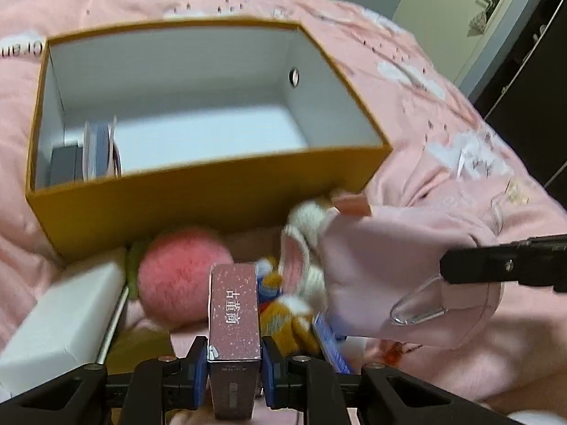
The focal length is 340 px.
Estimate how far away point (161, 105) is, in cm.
36.4
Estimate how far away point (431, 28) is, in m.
1.169
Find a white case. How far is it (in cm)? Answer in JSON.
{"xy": [60, 337], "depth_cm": 16.7}
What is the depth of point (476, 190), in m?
0.258
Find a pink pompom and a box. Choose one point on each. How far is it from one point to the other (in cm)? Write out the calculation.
Pink pompom: at (177, 262), depth ≈ 24.9 cm
Box: at (238, 122), depth ≈ 36.8 cm
Offset in the image plane ≈ 16.6 cm
Depth offset = 36.8 - 24.9 = 11.9 cm
Straight-line distance = √(offset in the image plane² + depth offset²) = √(16.6² + 11.9²) = 20.4 cm
